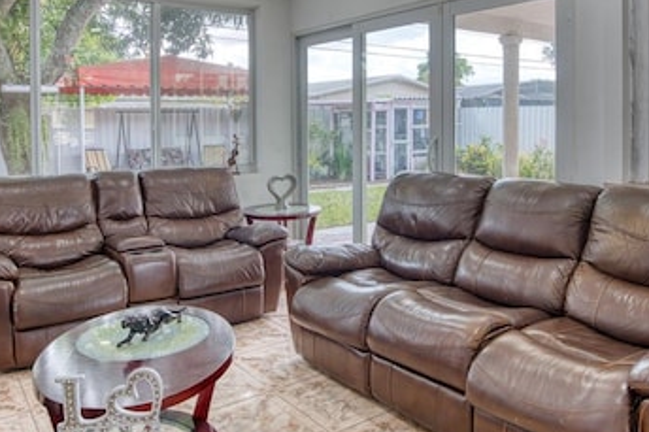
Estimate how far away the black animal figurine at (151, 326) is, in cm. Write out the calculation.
Edges: (120, 326), (183, 312)
Actual span ≈ 27.3 cm
Apparent span = sqrt((183 - 120)^2 + (326 - 312)^2) = 65 px
Focal length ≈ 570 px
Depth = focal length * actual span / apparent span = 570 * 27.3 / 65 = 239.4 cm
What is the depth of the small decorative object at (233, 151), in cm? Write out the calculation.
Edges: (235, 133), (231, 173)
Actual span ≈ 36.8 cm
Apparent span = sqrt((235 - 231)^2 + (173 - 133)^2) = 40 px
Depth = focal length * actual span / apparent span = 570 * 36.8 / 40 = 524.4 cm
